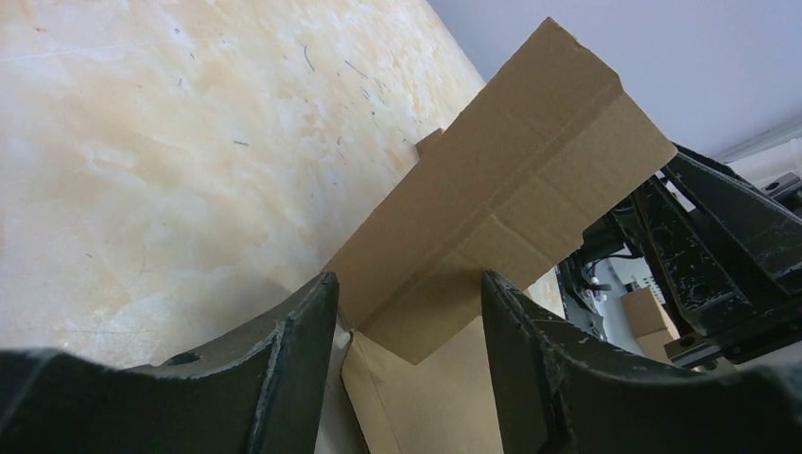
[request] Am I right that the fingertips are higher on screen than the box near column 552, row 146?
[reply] no
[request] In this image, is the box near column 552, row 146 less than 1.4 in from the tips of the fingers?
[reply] no
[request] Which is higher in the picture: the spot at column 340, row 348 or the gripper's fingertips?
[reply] the gripper's fingertips
